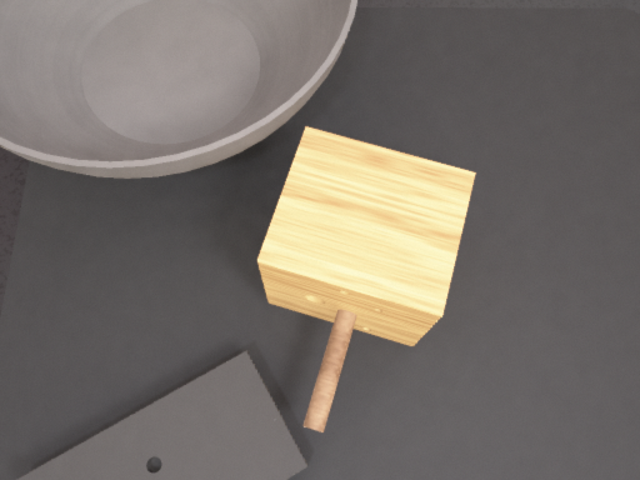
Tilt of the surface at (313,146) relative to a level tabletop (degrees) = 0
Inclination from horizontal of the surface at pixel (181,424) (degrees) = 0
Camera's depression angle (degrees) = 69
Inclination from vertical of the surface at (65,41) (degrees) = 49
